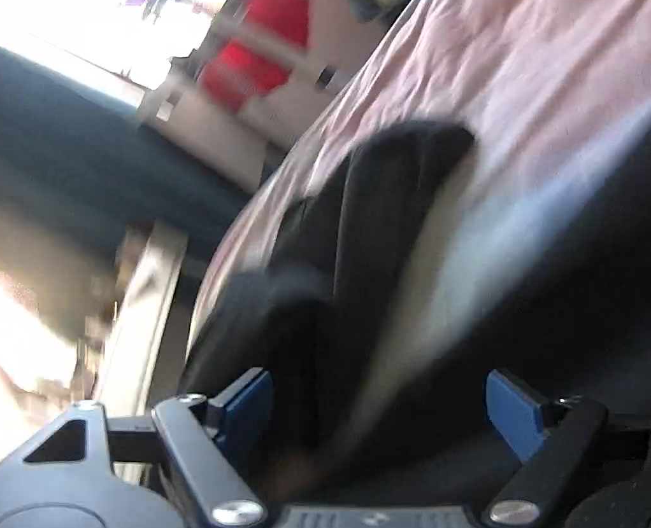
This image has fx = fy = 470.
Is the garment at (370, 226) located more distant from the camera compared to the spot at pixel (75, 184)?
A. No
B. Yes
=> A.
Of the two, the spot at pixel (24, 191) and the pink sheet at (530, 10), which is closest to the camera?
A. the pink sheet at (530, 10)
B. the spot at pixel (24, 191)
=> A.
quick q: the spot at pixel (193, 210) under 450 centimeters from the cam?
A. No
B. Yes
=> B.
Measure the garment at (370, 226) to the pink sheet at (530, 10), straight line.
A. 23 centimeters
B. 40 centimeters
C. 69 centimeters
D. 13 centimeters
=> A.
